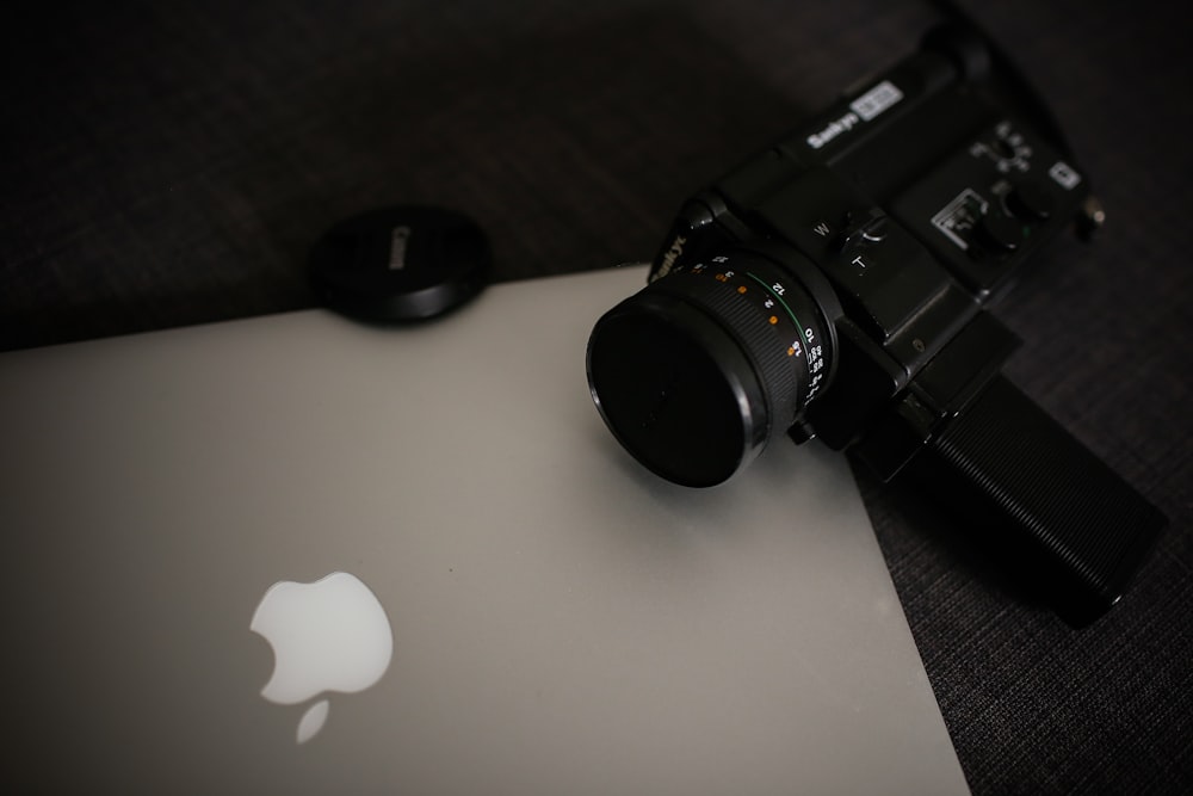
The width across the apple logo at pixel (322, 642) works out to 4.3 cm.
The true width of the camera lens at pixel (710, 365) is 6.2 cm.
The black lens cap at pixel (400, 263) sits 42.5 cm from the camera.
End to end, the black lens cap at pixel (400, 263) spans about 6.7 cm.
